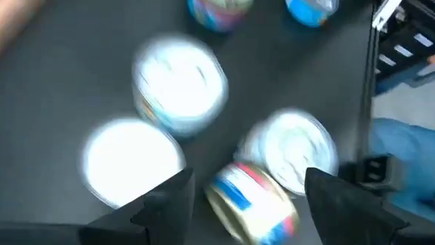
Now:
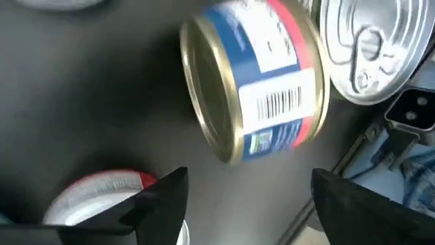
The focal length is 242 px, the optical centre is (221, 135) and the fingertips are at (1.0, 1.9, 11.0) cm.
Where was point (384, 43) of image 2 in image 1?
[309, 160]
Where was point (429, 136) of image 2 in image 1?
[392, 186]
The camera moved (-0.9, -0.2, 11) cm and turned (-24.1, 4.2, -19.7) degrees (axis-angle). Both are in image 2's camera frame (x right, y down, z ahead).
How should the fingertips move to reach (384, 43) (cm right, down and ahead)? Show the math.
Same point in image 1: (309, 160)
Lens distortion: small
Corrected for the turn = (309, 160) rotated by (24.1, -4.2, 19.7) degrees = (295, 84)
Disparity in x = 295 - 384 = -89 px
Pixels from centre = 295 - 221 = 74 px
Depth = (focal length * move right - pixels from centre * move ahead) / disparity = (242 * (-0.9) - 74 * 11) / (-89) = (-217.8 - 814) / (-89) = -1031.8 / (-89) = 11.6 cm
Right of the camera: about 8.0 cm
Down from the camera: about -4.5 cm
From the fingertips = (right, down, depth) - fingertips = (8.0, -4.5, 11.6) - (1.0, 1.9, 11.0) = (7.0, -6.4, 0.6) cm
Would closing now pinch that exact spot? no
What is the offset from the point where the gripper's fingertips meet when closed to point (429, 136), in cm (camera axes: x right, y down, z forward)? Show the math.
Same point in image 1: (392, 186)
Lens distortion: small
Corrected for the turn = (392, 186) rotated by (24.1, -4.2, 19.7) degrees = (352, 132)
Disparity in x = 352 - 429 = -77 px
Pixels from centre = 352 - 221 = 131 px
Depth = (focal length * move right - pixels from centre * move ahead) / disparity = (242 * (-0.9) - 131 * 11) / (-77) = (-217.8 - 1441) / (-77) = -1658.8 / (-77) = 21.5 cm
Right of the camera: about 18.8 cm
Down from the camera: about 0.1 cm
From the fingertips = (right, down, depth) - fingertips = (18.8, 0.1, 21.5) - (1.0, 1.9, 11.0) = (17.8, -1.8, 10.5) cm
Would closing now pinch that exact spot? no
